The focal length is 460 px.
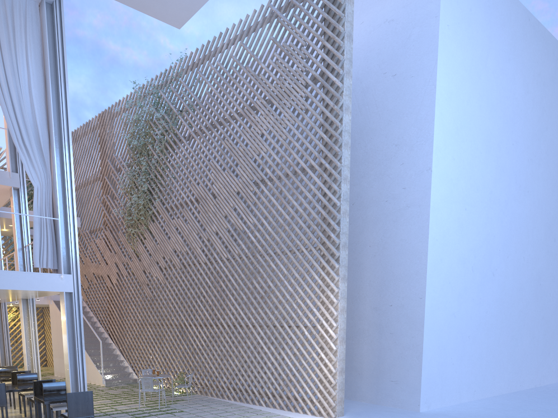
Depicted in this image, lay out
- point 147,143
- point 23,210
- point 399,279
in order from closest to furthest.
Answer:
point 399,279 → point 23,210 → point 147,143

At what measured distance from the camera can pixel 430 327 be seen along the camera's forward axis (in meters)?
4.81

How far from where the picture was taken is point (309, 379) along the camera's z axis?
14.6ft

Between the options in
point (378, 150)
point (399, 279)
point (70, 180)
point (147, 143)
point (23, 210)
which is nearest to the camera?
point (70, 180)

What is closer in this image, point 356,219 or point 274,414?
point 274,414

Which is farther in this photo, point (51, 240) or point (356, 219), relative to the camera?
point (356, 219)

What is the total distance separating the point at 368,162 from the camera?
5.76 meters

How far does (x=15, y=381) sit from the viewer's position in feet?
15.3

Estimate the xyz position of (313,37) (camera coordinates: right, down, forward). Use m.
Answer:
(0.33, -1.49, 5.26)

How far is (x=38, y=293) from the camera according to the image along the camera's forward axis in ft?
15.5

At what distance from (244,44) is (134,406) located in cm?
404

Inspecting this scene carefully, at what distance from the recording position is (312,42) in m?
5.17

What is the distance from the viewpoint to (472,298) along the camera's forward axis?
17.8 feet

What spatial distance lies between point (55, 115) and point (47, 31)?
0.70 meters

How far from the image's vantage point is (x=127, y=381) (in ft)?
21.5

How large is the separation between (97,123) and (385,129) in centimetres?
488

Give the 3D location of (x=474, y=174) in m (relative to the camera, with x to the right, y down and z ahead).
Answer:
(2.17, -0.35, 5.63)

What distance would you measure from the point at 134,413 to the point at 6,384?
1784 millimetres

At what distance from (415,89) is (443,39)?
46 cm

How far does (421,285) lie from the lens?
4.87m

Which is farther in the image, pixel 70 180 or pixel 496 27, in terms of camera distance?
pixel 496 27

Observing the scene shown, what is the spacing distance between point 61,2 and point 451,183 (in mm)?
4016

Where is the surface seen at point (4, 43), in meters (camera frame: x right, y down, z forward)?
(-2.34, -1.29, 4.76)
